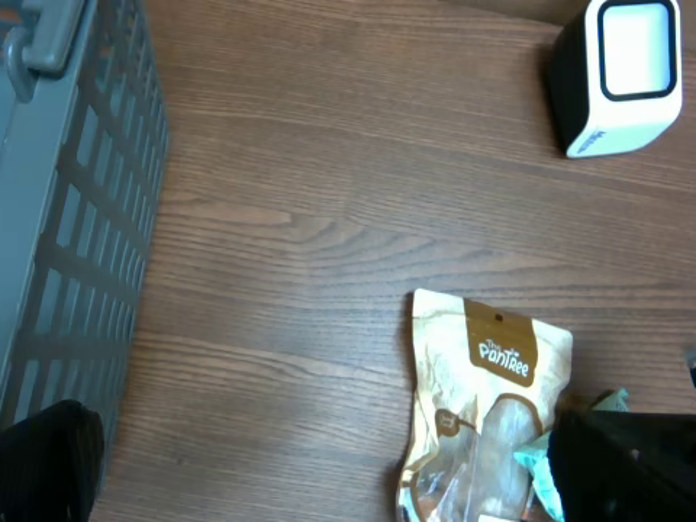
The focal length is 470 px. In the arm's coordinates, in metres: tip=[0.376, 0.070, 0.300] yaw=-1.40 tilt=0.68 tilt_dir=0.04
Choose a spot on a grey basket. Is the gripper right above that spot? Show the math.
Grey basket: at (65, 122)
Where the gripper would land: (281, 382)
Error right in the image ≈ -0.084 m
Error up in the image ≈ 0.096 m
Image right, in the arm's axes = (cos(yaw), sin(yaw)) = (cos(-1.40), sin(-1.40)) = (0.170, -0.985)
Image up, in the arm's axes = (-sin(yaw), cos(yaw)) = (0.985, 0.170)
Move = error right × image right + error up × image up = -0.084 × (0.170, -0.985) + 0.096 × (0.985, 0.170) = (0.080, 0.099) m
New position = tip + move = (0.376, 0.070) + (0.080, 0.099) = (0.456, 0.169) m
Distance to move = √(0.080² + 0.099²) = 0.127 m
Lined up (within 0.02 m)? 0.127 ≥ 0.02, so no
